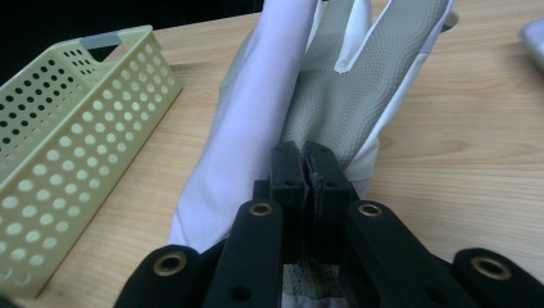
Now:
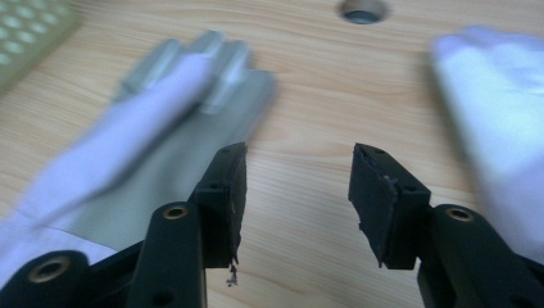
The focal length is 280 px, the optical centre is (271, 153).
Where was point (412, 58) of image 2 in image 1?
[502, 51]
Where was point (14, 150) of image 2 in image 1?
[157, 195]
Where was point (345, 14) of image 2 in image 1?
hidden
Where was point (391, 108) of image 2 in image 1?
[494, 99]
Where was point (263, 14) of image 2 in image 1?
hidden
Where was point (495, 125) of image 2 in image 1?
out of view
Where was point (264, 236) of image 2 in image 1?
hidden
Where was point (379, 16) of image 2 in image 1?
[448, 23]
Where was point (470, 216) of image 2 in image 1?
on the gripper
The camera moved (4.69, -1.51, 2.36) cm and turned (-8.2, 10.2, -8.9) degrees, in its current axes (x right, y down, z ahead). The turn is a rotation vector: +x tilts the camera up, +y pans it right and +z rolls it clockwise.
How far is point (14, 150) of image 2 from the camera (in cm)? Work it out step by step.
In image 1: (157, 195)
Lens distortion: small
Without the rotation = (157, 195) rotated by (8.2, -10.2, 8.9) degrees = (92, 133)
Parallax in x = 92 - 14 = 78 px
Pixels from centre = 92 - 271 = -179 px
Depth = (focal length × move right - pixels from centre × move ahead) / parallax = (280 × 4.69 - (-179) × 2.36) / 78 = (1313.2 - (-422.44)) / 78 = 1735.64 / 78 = 22.3 cm
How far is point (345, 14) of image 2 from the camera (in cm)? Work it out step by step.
In image 1: hidden, so can't triangulate
Depth by eye ≈ 27.6 cm
